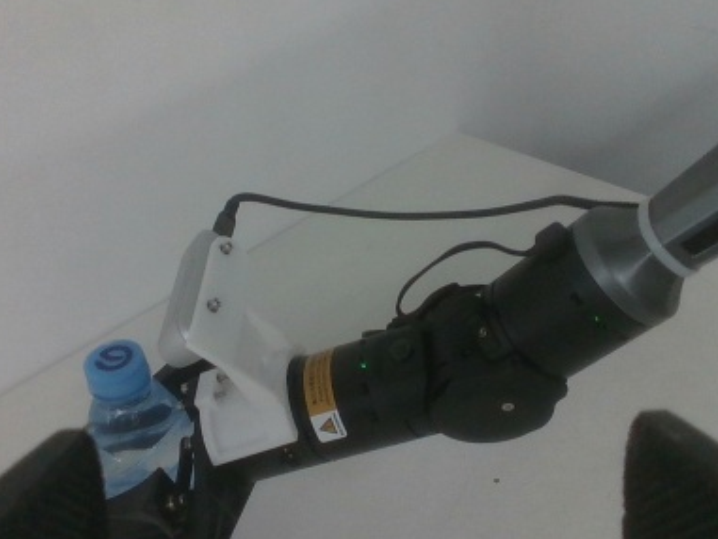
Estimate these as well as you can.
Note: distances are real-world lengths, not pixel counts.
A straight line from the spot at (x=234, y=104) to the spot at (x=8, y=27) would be 20 centimetres long.
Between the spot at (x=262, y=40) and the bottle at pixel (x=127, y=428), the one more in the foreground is the bottle at pixel (x=127, y=428).
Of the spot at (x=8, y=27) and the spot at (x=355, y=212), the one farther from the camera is the spot at (x=355, y=212).
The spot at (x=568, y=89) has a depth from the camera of 102 centimetres.
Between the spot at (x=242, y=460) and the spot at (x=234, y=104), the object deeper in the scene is the spot at (x=234, y=104).
